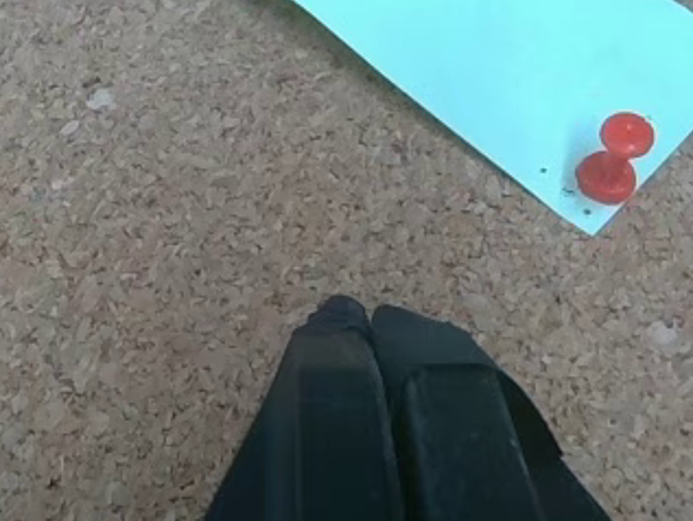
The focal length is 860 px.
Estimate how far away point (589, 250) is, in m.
0.117
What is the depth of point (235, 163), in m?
0.123
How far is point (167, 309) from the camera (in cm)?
10.9
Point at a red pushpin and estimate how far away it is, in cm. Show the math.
Location: (613, 160)
Endpoints: (595, 201), (638, 115)
Size in pixels = √((638 - 595)² + (201 - 115)²) = 96 px
Real size ≈ 1.3 cm
Distance = focal length × real size / size in pixels = 860 × 1.3 / 96 = 11.6 cm
